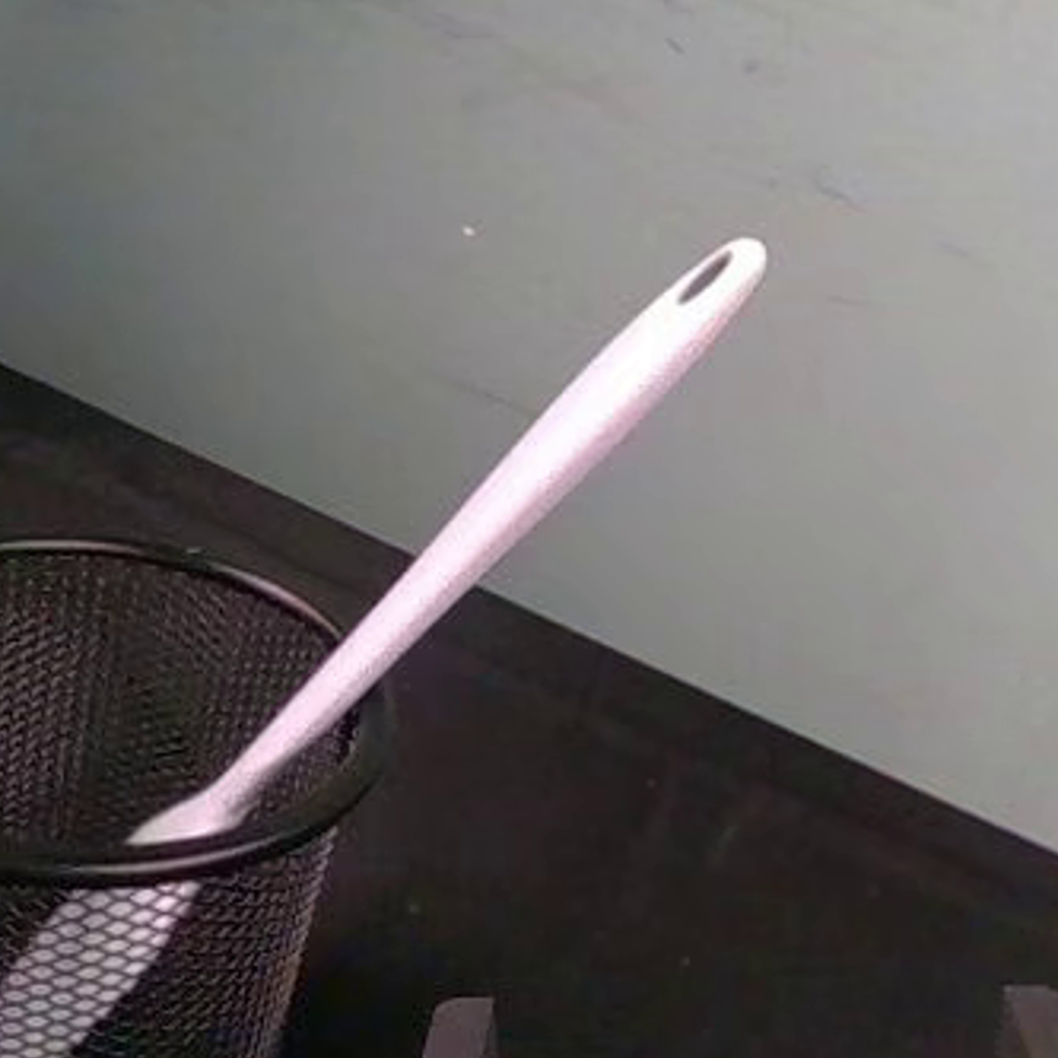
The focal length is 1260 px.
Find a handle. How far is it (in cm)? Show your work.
Location: (675, 332)
Opposite edges: (214, 792), (760, 246)
Size in pixels = sqrt((760 - 214)^2 + (792 - 246)^2) = 772 px
Physical size ≈ 13.1 cm
Depth = focal length * physical size / size in pixels = 1260 * 13.1 / 772 = 21.4 cm
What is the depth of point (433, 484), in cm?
81.2
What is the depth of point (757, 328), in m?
0.712
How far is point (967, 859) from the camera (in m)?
0.402
